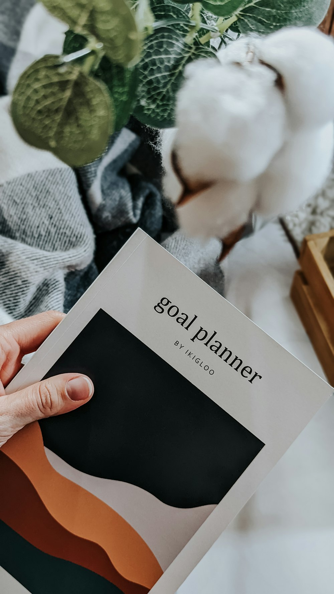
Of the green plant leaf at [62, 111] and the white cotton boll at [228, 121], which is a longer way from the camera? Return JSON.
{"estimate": "green plant leaf"}
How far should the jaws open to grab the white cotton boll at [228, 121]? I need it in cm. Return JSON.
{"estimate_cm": 7.1}
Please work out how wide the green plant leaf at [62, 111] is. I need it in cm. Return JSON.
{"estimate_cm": 5.3}
